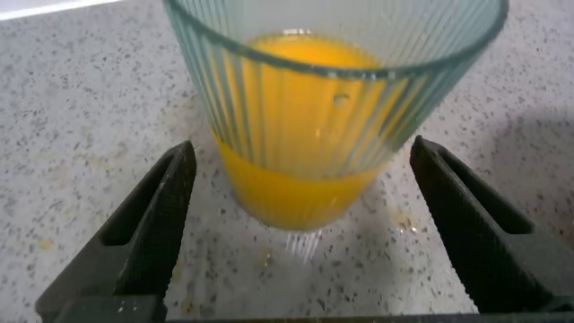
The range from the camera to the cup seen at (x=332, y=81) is 5.1 cm.
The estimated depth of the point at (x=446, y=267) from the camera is 13.8 cm.
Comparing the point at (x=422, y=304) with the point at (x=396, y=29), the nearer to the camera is the point at (x=396, y=29).
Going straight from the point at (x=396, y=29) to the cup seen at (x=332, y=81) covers 7.1 cm.
